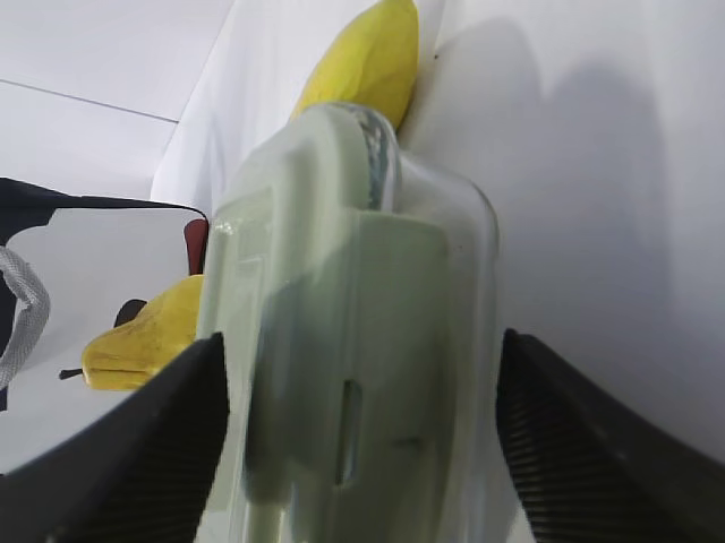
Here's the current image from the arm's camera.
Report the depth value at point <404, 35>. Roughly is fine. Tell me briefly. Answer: Looks like 19 centimeters.
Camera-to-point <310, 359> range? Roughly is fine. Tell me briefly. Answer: Maybe 11 centimeters.
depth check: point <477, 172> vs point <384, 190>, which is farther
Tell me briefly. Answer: Point <477, 172>, by depth.
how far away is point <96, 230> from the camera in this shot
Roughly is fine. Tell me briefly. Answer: Its depth is about 43 centimeters.
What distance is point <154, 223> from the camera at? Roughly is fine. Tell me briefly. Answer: Estimated at 45 centimeters.
